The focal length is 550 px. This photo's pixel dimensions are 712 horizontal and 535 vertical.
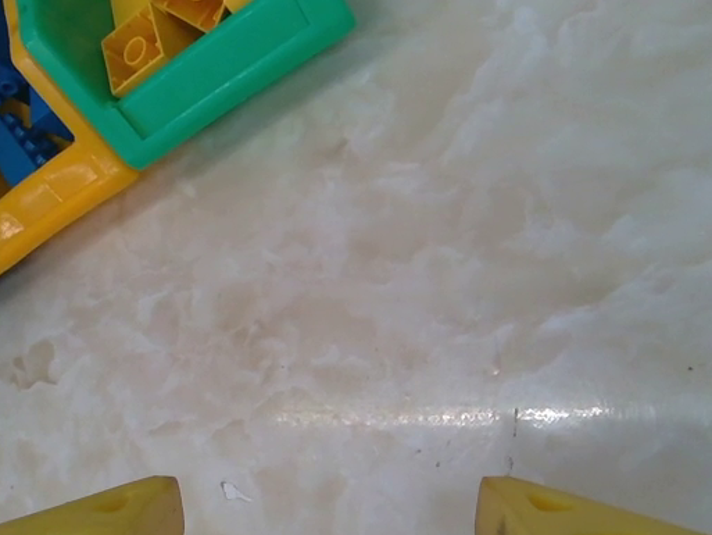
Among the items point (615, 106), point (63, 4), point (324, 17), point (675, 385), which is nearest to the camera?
point (675, 385)

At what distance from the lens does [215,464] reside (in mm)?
235

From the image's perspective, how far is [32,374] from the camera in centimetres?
30.6

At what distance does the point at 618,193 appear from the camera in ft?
0.604

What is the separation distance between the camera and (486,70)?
214mm

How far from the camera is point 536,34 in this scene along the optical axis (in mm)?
208

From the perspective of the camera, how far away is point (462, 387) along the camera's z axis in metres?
0.194

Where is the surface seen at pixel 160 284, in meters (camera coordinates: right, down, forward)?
(-0.099, 0.009, 0.272)

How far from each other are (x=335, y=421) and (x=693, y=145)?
0.508 feet

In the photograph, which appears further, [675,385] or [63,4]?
[63,4]

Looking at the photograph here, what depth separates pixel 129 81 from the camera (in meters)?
0.237

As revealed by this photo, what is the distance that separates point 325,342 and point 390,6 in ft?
0.479

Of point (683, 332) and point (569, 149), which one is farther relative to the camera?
point (569, 149)

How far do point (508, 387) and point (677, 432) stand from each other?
0.050 m

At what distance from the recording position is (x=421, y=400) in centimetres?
19.9

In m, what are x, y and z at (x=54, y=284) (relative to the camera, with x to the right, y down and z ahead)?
(-0.178, 0.010, 0.312)

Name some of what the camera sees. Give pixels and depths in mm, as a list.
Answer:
- green bin (257, 63): 224 mm
